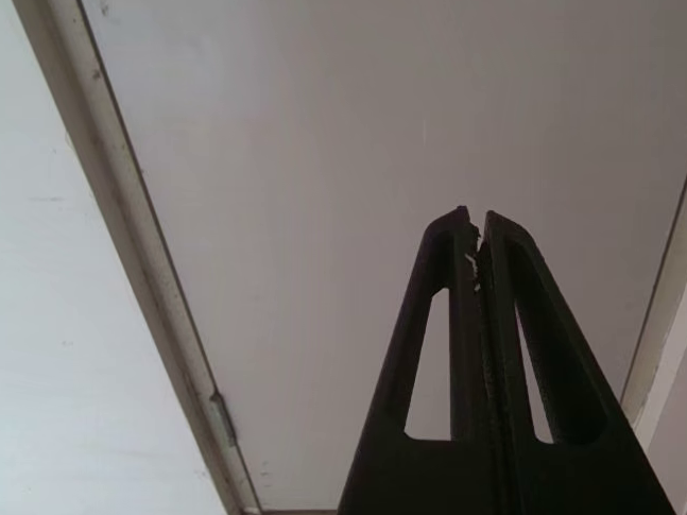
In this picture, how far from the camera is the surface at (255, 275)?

About 72.2 cm.

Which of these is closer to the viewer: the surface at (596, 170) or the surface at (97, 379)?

The surface at (596, 170).

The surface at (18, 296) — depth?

About 72.3 cm.

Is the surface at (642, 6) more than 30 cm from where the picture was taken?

Yes.

